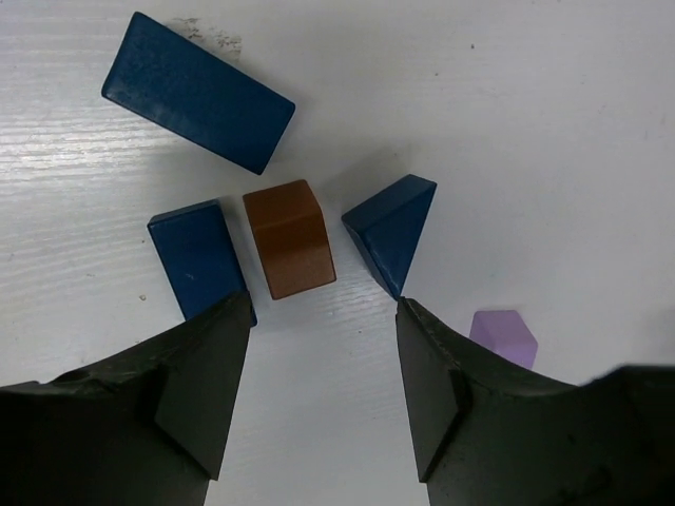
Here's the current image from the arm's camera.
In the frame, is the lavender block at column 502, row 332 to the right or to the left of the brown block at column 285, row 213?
right
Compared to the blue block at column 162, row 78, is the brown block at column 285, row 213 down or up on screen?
down
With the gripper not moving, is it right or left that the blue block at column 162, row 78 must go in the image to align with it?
right
